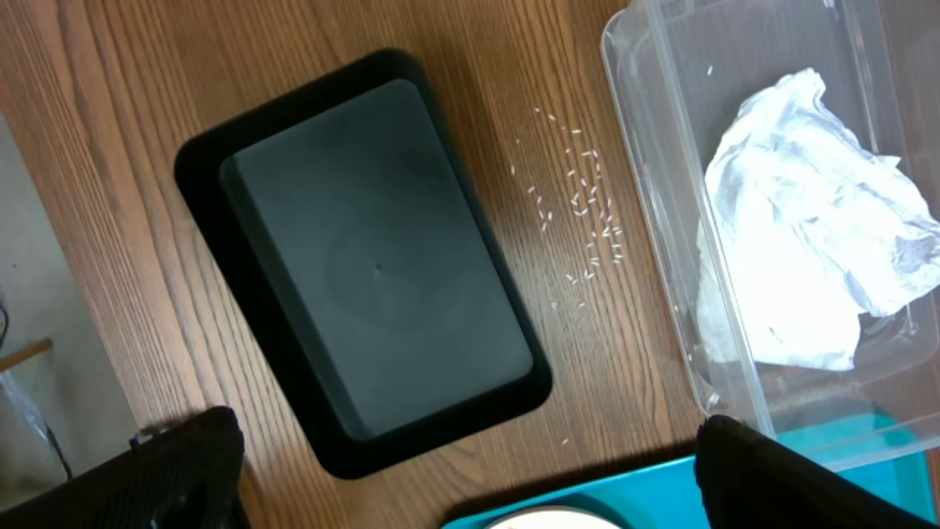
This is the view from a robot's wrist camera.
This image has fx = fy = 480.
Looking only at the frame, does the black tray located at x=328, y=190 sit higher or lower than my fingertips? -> higher
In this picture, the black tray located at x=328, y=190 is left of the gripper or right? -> left
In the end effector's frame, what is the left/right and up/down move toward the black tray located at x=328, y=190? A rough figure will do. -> 11 centimeters to the left, then 4 centimeters down
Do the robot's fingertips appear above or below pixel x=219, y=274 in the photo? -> below
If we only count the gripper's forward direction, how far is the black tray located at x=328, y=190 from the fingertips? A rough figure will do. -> 28 centimeters
